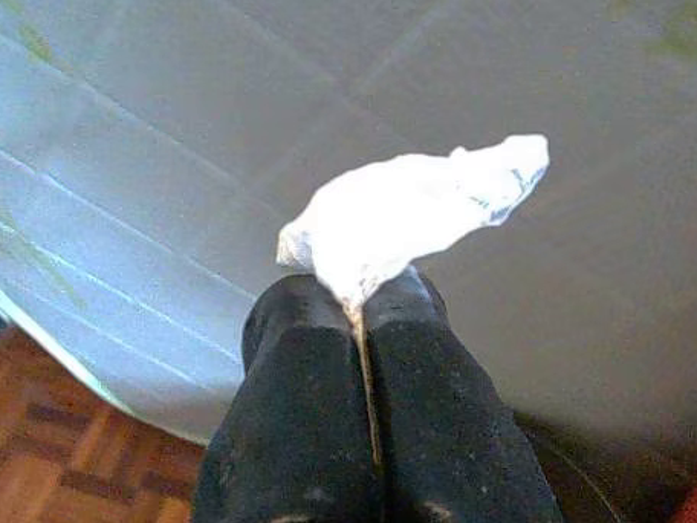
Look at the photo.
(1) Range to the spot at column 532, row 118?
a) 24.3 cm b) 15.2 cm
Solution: a
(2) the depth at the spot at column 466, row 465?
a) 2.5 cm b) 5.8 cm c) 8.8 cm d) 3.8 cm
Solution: b
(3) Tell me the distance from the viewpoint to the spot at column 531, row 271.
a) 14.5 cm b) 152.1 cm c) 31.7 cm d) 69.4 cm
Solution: c
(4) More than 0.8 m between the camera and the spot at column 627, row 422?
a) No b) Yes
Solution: a
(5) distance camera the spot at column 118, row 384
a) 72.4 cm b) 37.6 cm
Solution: a
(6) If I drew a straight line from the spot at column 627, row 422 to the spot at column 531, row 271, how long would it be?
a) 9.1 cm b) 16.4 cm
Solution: b
